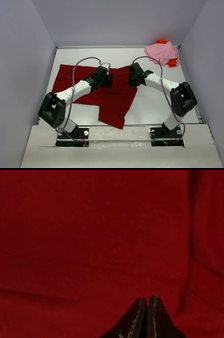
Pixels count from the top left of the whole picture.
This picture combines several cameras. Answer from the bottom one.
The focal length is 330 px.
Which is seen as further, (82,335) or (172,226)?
(82,335)

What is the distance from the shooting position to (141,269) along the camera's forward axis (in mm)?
197

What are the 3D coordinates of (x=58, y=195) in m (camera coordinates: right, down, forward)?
(-0.030, -0.034, 0.199)

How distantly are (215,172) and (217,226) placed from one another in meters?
0.03

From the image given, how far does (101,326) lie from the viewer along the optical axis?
223mm

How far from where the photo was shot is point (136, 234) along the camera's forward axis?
19.0 centimetres

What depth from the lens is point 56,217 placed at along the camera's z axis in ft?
0.67

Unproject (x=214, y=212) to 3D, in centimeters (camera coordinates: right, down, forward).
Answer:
(5.5, -2.2, 17.3)

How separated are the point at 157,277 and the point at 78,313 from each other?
0.06 metres

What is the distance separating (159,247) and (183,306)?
41 millimetres

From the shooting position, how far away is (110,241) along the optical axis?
0.20 m

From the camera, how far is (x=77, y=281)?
0.22 meters

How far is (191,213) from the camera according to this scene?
17.5cm

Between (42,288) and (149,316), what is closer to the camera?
(149,316)

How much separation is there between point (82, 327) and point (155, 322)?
5.05 inches

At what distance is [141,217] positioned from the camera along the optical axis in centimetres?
18.5

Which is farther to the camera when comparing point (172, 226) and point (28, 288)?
point (28, 288)

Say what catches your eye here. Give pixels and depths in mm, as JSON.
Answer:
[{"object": "dark red t-shirt", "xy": [17, 185], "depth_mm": 207}]
